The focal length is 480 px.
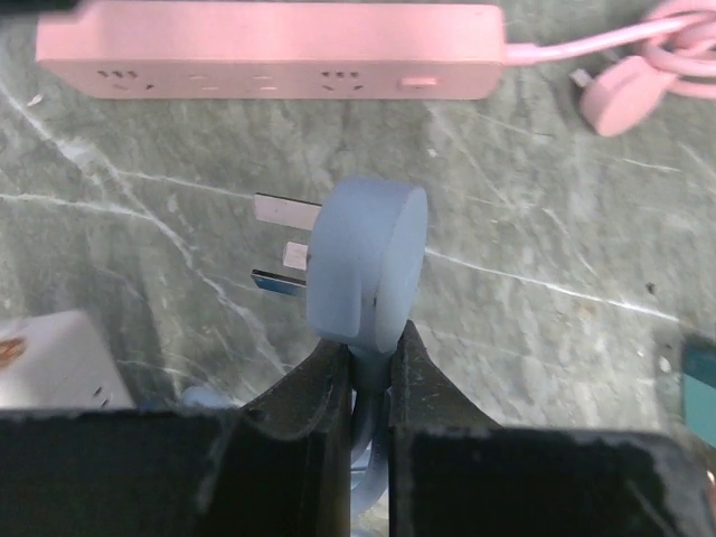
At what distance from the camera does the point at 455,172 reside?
0.818 ft

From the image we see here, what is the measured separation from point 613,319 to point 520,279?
56mm

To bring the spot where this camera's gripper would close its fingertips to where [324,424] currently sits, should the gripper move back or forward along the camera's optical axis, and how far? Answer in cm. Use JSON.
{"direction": "back", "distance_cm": 7.4}

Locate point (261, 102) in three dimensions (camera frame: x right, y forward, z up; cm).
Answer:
(-4.9, 25.2, 8.5)

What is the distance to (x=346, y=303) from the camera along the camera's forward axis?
97 mm

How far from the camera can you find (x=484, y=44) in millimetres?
203

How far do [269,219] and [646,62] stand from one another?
19.7cm

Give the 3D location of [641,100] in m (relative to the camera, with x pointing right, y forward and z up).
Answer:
(0.135, 0.217, 0.080)

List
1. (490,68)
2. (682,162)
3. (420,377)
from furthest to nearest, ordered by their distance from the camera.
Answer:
(682,162)
(490,68)
(420,377)

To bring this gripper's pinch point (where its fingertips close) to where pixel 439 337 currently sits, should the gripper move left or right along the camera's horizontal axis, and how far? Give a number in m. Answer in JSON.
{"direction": "right", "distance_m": 0.036}

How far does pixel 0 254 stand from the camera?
26.3 centimetres

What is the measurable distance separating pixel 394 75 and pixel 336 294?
156mm

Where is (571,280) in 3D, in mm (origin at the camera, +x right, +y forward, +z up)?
(114, 250, -6)

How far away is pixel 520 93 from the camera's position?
0.245m

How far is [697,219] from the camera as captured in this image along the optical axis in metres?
0.244

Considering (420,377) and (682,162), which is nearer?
(420,377)

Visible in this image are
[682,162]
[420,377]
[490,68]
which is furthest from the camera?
[682,162]

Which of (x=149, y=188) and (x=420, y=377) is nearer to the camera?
(x=420, y=377)

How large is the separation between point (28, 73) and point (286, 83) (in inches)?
5.33

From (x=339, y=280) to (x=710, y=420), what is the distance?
9.18 inches

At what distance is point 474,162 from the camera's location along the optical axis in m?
0.248

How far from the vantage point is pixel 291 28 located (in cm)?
20.6

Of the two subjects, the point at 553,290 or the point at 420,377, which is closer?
the point at 420,377

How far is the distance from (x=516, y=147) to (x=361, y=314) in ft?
0.607

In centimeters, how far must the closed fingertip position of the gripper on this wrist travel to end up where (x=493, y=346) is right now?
12.6

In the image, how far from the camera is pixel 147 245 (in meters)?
0.259

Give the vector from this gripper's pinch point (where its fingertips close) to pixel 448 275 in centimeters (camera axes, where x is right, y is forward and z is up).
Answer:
(4.0, 10.4, 1.5)
